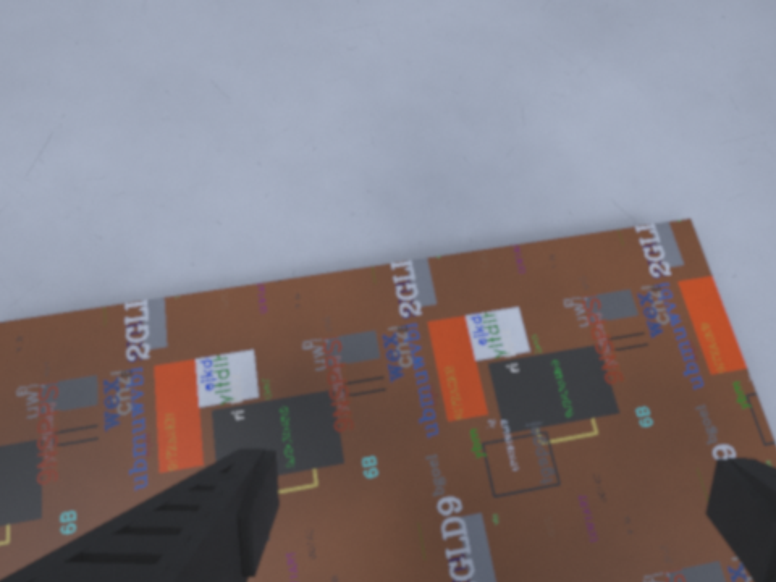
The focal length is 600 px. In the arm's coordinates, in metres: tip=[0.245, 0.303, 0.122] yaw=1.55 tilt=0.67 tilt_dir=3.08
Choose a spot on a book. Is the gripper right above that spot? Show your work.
Book: pixel (421, 476)
Where the gripper would land if lowered straight down: (453, 501)
Offset right in the image ≈ -0.009 m
Offset up in the image ≈ 0.007 m
Image right, in the arm's axes = (cos(yaw), sin(yaw)) = (cos(1.55), sin(1.55)) = (0.021, 1.000)
Image up, in the arm's axes = (-sin(yaw), cos(yaw)) = (-1.000, 0.021)
Move = offset right · image right + offset up · image up = -0.009 · (0.021, 1.000) + 0.007 · (-1.000, 0.021) = (-0.007, -0.009) m
Goal = tip + move = (0.245, 0.303) + (-0.007, -0.009) = (0.238, 0.294) m
Distance to move = √((-0.007)² + (-0.009)²) = 0.011 m
Lined up (within 0.02 m)? 0.011 < 0.02, so yes
